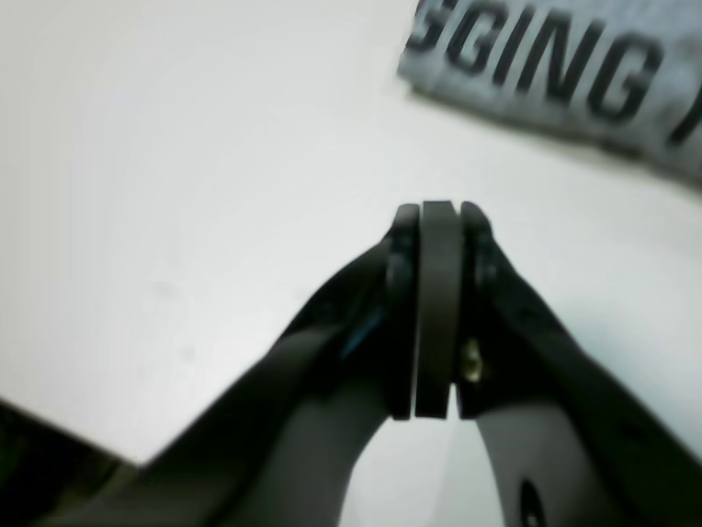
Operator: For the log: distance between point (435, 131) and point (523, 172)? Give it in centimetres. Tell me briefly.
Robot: The direct distance between point (435, 131) and point (523, 172) works out to 4.9cm.
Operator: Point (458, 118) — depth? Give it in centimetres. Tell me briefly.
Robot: In this image, the depth of point (458, 118) is roughly 25.7cm.
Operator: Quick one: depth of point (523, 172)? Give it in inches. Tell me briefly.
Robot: From where the picture was taken, point (523, 172) is about 9.5in away.
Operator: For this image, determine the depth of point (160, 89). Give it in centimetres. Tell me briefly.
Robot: From where the picture was taken, point (160, 89) is about 29.8cm away.
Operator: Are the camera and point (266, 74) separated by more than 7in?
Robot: Yep.
